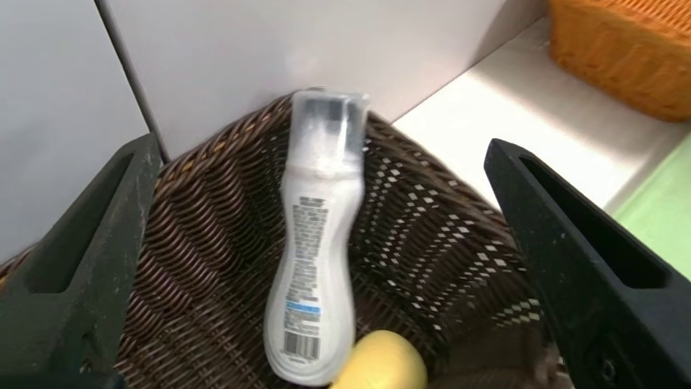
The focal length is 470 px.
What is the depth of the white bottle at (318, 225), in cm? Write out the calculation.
Actual size ≈ 15.5 cm
Endpoints: (304, 385), (331, 92)
Size in the image = √((331 − 304)² + (385 − 92)²) = 294 px
Depth = focal length × actual size / size in the image = 470 × 15.5 / 294 = 24.8 cm
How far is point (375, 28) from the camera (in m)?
0.31
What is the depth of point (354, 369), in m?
0.27
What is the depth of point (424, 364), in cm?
27.7
